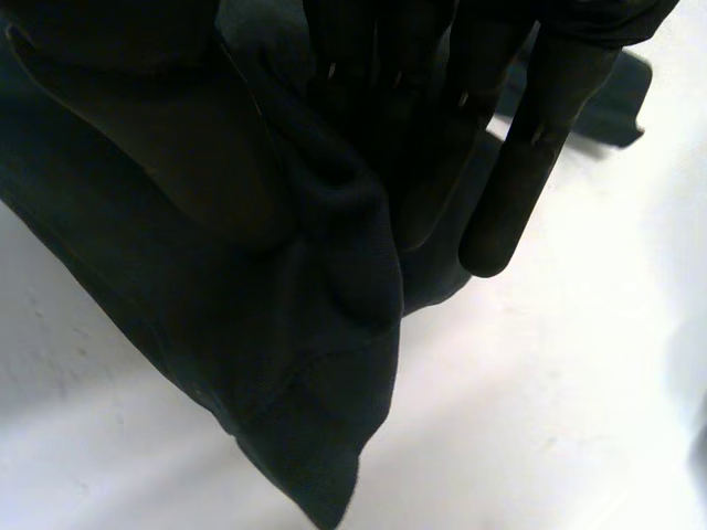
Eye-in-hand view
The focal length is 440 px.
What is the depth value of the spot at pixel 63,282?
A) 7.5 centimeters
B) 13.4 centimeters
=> B)
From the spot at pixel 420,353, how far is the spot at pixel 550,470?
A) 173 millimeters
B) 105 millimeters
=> B)
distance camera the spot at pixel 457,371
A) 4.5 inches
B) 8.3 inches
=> B)
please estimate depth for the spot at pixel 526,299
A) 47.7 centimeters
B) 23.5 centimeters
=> B)
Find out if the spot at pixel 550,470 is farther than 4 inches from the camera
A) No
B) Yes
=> B)
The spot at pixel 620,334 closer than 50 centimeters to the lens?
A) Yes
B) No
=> A)
